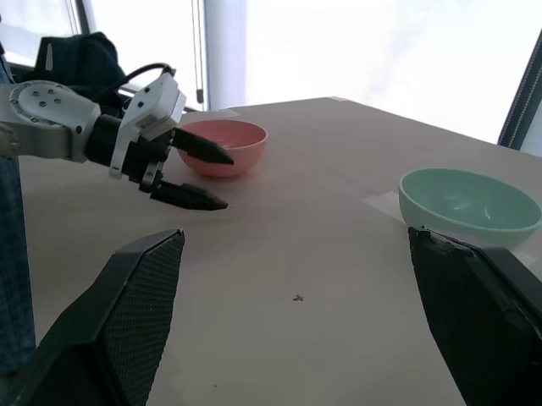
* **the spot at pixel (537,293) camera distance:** 0.062 m
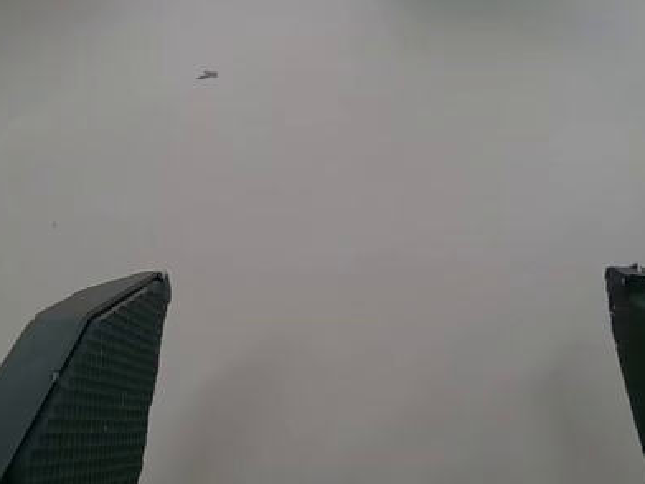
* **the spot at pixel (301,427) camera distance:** 0.118 m
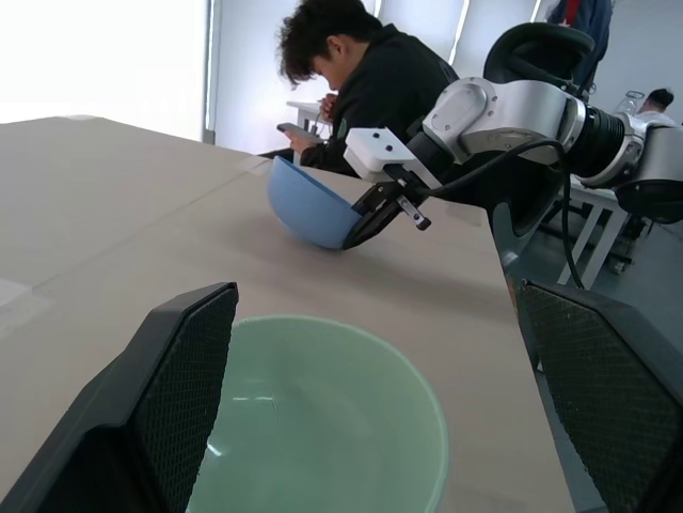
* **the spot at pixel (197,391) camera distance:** 0.076 m
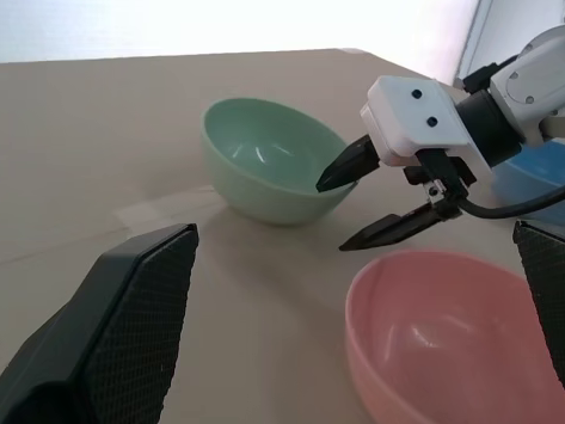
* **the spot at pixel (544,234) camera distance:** 0.089 m
